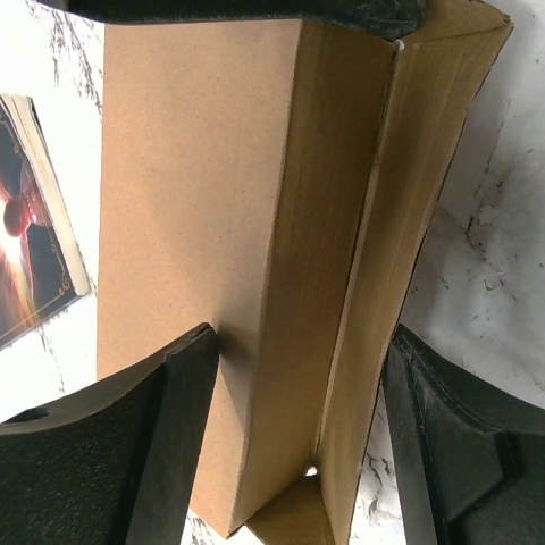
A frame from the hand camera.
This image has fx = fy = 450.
* **tool tip to the dark book along axis (cm):** 14.7
* **the box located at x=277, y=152 offset from gripper (L/R) (cm; positive means right):** -0.4
* **the dark book offset from gripper (L/R) (cm; use signs: + is right):** -22.2
